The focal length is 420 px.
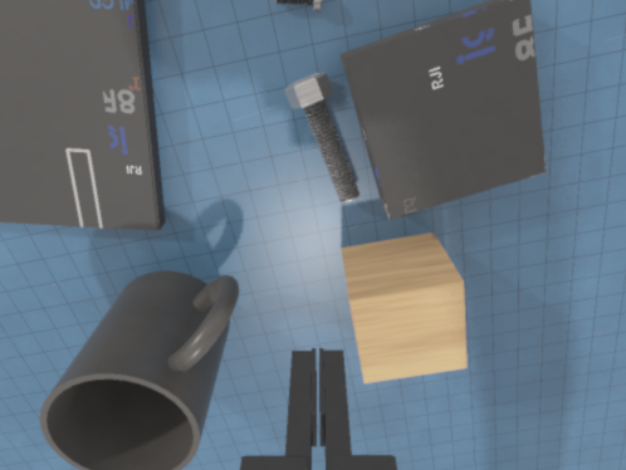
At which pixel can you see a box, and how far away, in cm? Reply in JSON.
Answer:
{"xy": [450, 106], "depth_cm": 18.8}

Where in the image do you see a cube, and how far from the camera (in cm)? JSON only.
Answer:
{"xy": [405, 308], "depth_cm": 20.4}

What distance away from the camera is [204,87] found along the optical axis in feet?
0.689

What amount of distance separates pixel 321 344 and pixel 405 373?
0.243 ft

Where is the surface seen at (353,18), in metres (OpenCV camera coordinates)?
(0.019, -0.101, 0.197)

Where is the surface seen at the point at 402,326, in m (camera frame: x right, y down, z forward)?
(0.044, 0.045, 0.208)

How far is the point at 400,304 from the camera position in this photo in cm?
20.3

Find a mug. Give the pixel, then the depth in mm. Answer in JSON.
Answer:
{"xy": [146, 356], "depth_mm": 193}

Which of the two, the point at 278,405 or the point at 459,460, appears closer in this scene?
the point at 278,405

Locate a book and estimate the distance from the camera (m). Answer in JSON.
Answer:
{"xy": [74, 112], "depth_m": 0.203}

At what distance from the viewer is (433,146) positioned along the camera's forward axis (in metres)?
0.196

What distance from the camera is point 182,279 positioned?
0.251m

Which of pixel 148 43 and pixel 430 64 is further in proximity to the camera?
pixel 148 43

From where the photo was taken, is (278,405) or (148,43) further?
(278,405)

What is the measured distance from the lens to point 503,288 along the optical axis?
10.41 inches

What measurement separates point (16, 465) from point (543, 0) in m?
0.465

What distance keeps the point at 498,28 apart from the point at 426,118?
0.045m

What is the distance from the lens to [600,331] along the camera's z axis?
0.920 ft

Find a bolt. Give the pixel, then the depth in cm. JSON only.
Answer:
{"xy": [324, 131], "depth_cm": 20.6}

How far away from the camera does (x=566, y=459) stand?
33.7cm

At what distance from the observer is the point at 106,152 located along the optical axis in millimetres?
212

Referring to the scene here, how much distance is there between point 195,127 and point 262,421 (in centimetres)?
21.7
